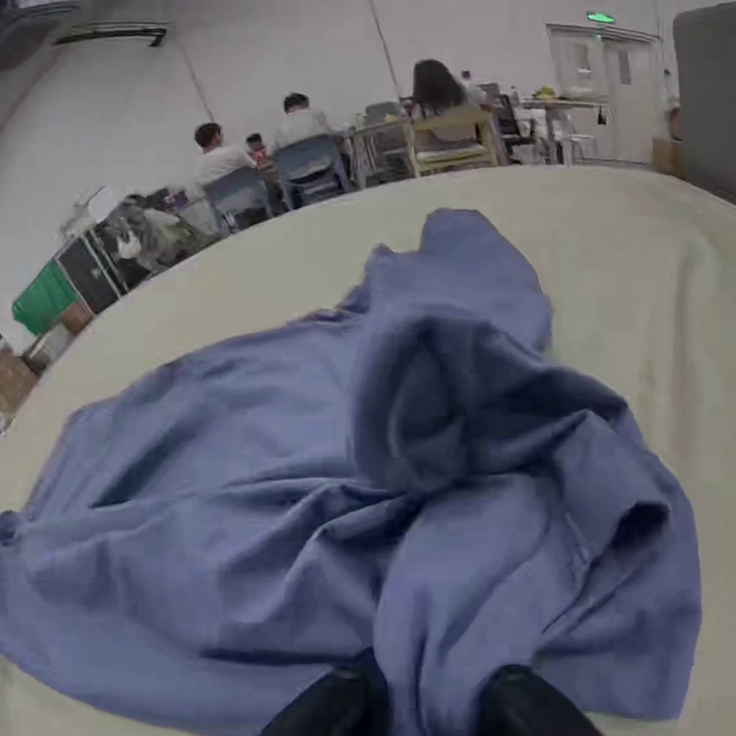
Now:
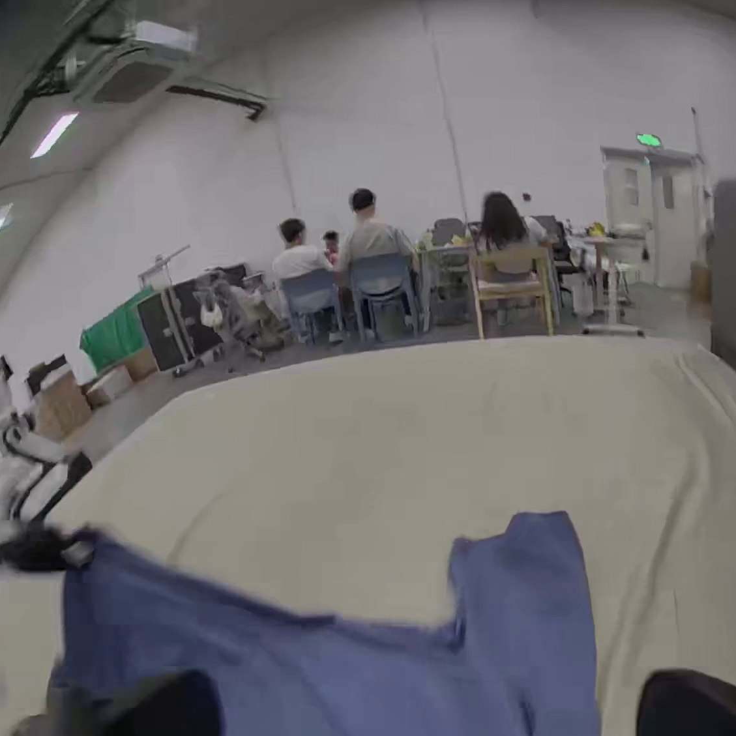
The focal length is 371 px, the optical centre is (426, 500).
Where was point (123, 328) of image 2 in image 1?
[52, 285]
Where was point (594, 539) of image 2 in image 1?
[575, 292]
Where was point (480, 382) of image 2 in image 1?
[411, 199]
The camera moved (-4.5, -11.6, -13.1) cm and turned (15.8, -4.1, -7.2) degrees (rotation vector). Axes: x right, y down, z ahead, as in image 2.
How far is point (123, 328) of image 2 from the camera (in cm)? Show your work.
Match in image 1: (52, 285)
Lens distortion: too large to triangulate
Estimated depth ≈ 571.0 cm
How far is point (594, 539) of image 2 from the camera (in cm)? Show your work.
Match in image 1: (575, 292)
Lens distortion: too large to triangulate
Estimated depth ≈ 39.1 cm
